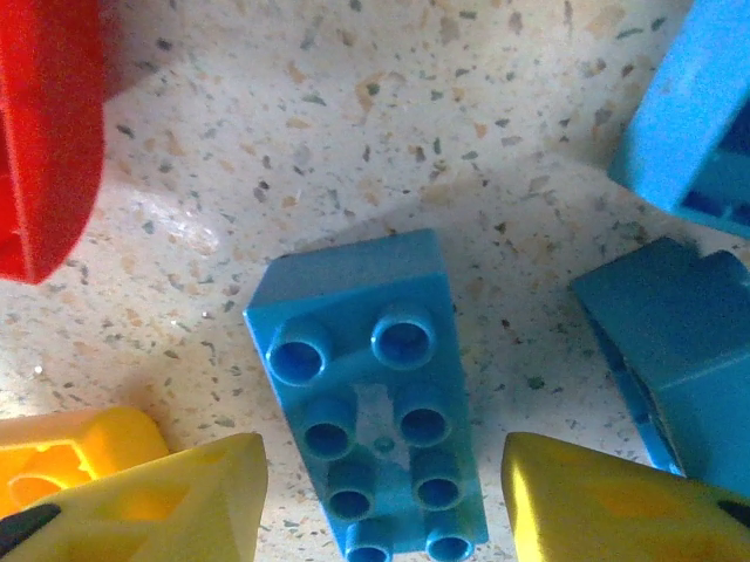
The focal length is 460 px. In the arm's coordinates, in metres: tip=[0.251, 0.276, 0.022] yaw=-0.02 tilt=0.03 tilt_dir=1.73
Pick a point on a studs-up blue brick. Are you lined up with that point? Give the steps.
Studs-up blue brick: pixel (353, 327)
Where the gripper would land: (383, 455)
Gap right in the picture ≈ -0.005 m
Gap up in the picture ≈ 0.035 m
Picture right, in the arm's axes = (cos(yaw), sin(yaw)) = (cos(-0.02), sin(-0.02)) = (1.000, -0.020)
Picture up, in the arm's axes = (-sin(yaw), cos(yaw)) = (0.020, 1.000)
Move = gap right × picture right + gap up × picture up = -0.005 × (1.000, -0.020) + 0.035 × (0.020, 1.000) = (-0.004, 0.035) m
Target = tip + move = (0.251, 0.276) + (-0.004, 0.035) = (0.247, 0.311) m
Length of the move = √((-0.004)² + 0.035²) = 0.035 m
Lined up (within 0.02 m)? 0.035 ≥ 0.02, so no
